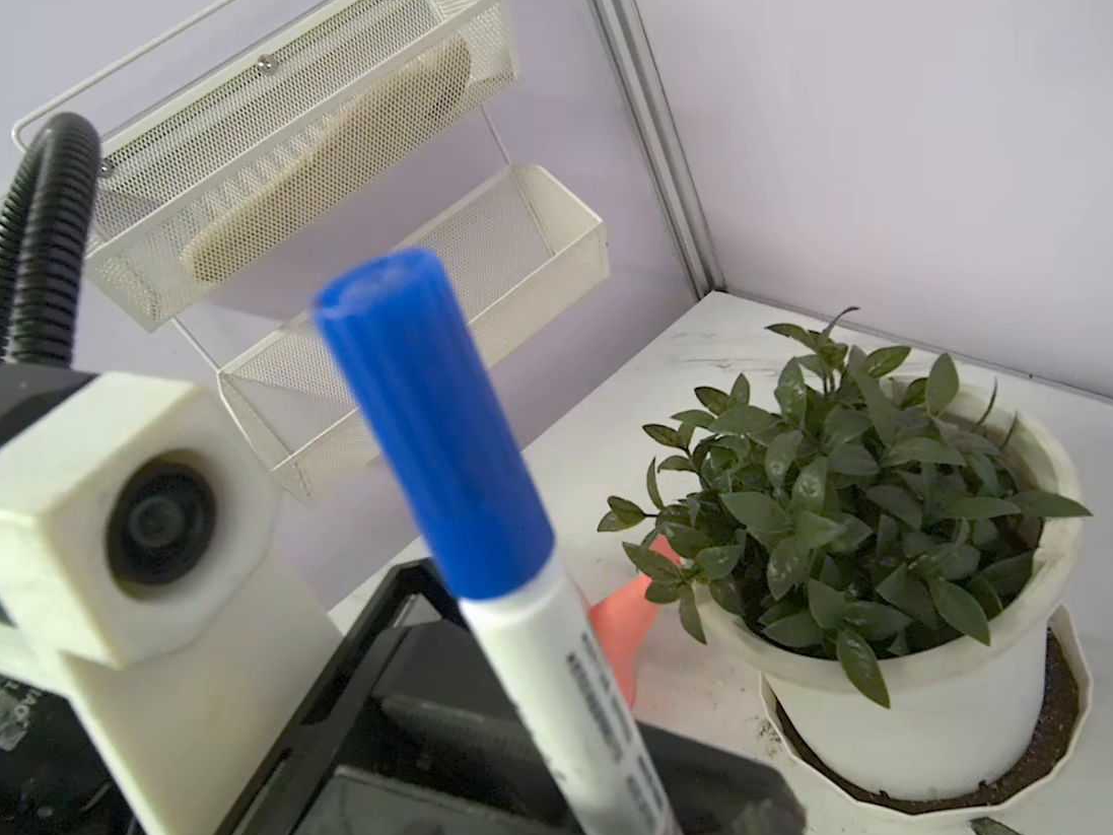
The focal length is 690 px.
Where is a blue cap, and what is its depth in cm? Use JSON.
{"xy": [392, 326], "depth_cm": 6.6}
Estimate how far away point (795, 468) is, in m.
0.266
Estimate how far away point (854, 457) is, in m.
0.266
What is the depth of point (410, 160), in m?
0.615
